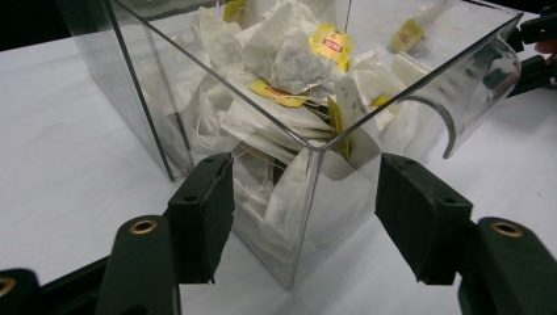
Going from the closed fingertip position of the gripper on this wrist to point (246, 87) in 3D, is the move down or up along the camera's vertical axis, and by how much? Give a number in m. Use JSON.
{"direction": "up", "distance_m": 0.042}

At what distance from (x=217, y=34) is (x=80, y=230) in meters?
0.141

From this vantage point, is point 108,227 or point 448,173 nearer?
point 108,227

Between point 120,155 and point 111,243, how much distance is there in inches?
2.83

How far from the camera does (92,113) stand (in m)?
0.237

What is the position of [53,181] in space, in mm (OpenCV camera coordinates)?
(-147, 16, 185)

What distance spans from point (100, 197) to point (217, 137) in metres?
0.109

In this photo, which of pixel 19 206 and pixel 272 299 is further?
pixel 19 206

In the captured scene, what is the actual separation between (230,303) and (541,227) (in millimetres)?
182

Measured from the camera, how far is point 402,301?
0.447 feet

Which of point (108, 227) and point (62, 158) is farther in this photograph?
point (62, 158)

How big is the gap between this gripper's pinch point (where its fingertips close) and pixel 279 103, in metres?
0.039

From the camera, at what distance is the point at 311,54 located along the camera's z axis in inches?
6.42

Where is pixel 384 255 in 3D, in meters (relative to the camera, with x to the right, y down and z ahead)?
(0.057, 0.052, 0.153)

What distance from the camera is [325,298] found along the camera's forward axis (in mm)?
137

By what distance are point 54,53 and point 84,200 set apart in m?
0.239

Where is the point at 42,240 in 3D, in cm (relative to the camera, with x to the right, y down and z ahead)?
(-13.0, 4.6, 15.5)

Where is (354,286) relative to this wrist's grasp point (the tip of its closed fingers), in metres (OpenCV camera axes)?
(0.028, 0.057, 0.027)

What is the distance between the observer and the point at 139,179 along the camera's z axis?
7.39 inches

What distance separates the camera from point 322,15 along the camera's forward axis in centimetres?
20.1

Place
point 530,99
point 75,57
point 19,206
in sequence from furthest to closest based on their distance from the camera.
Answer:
point 75,57
point 530,99
point 19,206

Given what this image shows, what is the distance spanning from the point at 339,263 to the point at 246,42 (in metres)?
0.129

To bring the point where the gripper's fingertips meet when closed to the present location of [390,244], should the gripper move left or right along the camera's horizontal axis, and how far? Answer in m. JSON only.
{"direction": "right", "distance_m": 0.052}

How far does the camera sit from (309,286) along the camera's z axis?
0.461ft

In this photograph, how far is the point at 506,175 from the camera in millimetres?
195

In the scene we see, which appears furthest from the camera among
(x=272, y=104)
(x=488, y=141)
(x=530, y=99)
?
(x=530, y=99)

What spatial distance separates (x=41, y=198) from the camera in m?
0.175
